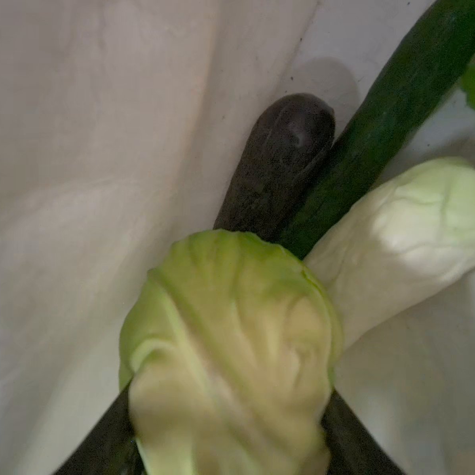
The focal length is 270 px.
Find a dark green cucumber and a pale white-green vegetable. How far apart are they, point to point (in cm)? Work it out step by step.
Dark green cucumber: at (425, 66), depth ≈ 10.9 cm
Pale white-green vegetable: at (430, 223), depth ≈ 8.4 cm
Difference across the image ≈ 6.3 cm
Depth difference = 10.9 - 8.4 = 2.5 cm
Total distance = sqrt(difference across the image^2 + depth difference^2) = sqrt(6.3^2 + 2.5^2) = 6.8 cm
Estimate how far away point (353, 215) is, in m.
0.11
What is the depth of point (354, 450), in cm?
6.1
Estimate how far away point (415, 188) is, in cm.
8.9
